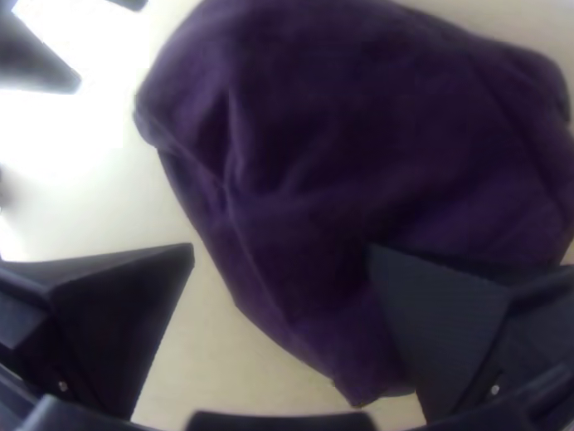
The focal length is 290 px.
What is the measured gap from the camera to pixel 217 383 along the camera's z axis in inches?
7.74

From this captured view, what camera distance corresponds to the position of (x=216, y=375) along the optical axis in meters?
0.196

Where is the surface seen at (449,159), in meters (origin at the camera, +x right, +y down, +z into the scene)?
(0.074, -0.023, 0.112)

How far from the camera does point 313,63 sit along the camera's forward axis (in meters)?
0.110

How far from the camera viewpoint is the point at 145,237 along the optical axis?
20.4 cm

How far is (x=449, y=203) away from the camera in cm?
11.3

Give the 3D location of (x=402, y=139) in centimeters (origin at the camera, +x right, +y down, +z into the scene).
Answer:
(5.0, -3.2, 11.3)

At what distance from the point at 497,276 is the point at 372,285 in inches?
2.50

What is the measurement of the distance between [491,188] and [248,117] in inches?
4.56

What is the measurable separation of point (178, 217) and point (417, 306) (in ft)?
0.553

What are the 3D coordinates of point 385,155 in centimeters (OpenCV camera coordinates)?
(4.2, -2.4, 11.3)

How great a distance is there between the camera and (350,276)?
11.3cm

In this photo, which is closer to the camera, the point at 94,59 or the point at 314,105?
the point at 314,105

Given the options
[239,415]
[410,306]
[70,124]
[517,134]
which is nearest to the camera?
[410,306]

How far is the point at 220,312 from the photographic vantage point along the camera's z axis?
7.53 inches

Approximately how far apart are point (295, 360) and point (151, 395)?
16.2cm

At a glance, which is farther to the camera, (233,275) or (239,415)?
(239,415)

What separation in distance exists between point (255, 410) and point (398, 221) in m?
0.188

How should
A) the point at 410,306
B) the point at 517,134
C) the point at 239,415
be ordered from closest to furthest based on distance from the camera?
the point at 410,306
the point at 517,134
the point at 239,415

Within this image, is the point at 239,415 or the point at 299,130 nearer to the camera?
the point at 299,130

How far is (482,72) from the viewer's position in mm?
111

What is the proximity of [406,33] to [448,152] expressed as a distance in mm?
64

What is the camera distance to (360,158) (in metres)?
0.113
